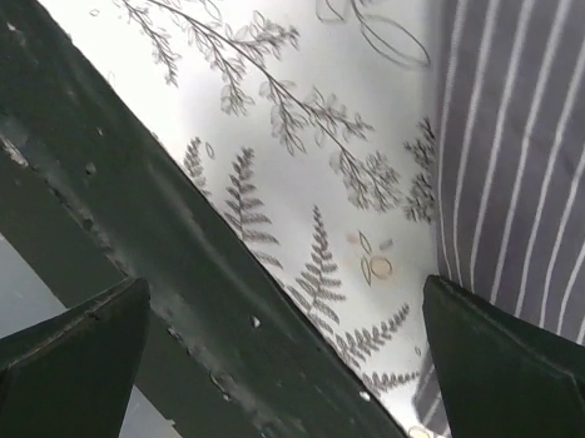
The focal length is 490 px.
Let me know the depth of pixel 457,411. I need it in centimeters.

12.1 centimeters

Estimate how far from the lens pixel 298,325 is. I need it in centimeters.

18.5 centimeters

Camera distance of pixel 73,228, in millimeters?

216 millimeters

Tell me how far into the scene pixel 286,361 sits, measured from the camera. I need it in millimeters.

197 millimeters

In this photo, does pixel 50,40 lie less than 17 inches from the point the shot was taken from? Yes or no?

yes

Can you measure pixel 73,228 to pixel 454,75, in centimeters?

17.1 centimeters

